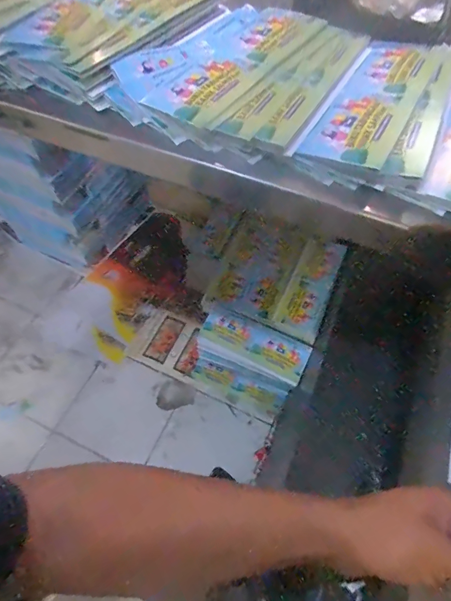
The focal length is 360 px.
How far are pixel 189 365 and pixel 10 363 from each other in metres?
0.627

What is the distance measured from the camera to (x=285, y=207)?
1163 mm

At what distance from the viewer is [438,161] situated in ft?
1.370

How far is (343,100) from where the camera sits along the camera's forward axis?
0.472m

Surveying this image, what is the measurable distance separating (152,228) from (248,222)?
454 mm

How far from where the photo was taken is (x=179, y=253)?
1.418m

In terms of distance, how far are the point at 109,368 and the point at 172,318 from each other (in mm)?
279

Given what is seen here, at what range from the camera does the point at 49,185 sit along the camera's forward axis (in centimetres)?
114.7

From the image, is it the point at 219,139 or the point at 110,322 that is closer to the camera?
the point at 219,139

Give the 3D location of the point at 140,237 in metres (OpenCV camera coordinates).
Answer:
(-0.347, -0.255, 1.473)

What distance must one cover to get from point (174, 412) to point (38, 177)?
847 mm

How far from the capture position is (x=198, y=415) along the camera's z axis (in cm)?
117.5

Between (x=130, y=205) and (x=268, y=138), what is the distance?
1.076 m

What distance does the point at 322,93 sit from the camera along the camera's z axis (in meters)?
0.481

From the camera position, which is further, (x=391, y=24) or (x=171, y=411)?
(x=171, y=411)

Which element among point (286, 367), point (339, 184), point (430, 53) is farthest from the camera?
point (286, 367)

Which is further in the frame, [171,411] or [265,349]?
[171,411]

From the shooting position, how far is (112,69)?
19.24 inches

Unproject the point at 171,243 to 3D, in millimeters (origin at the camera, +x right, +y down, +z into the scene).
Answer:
(-219, -229, 1463)

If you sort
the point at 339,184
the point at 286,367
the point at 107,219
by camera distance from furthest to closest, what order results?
the point at 107,219 > the point at 286,367 > the point at 339,184

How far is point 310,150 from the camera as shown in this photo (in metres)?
0.417

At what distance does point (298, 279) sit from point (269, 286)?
3.64 inches

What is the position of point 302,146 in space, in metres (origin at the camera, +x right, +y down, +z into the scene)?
(0.090, -0.179, 0.421)
